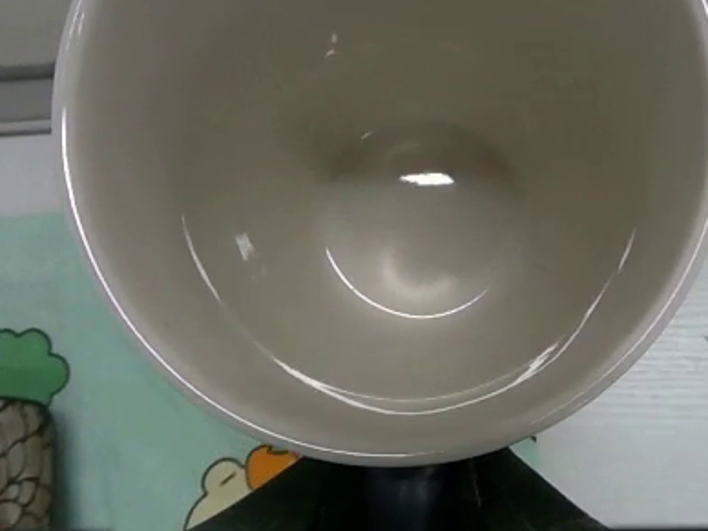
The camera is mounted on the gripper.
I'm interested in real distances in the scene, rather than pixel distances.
The straight-line distance between the spot at pixel (72, 374) and the spot at pixel (404, 104) is 10 inches.
Given the white cup at (387, 159) and the spot at pixel (212, 482), the farther one from the lens is the spot at pixel (212, 482).
From where the picture was taken, the spot at pixel (696, 170) is about 3 inches away.
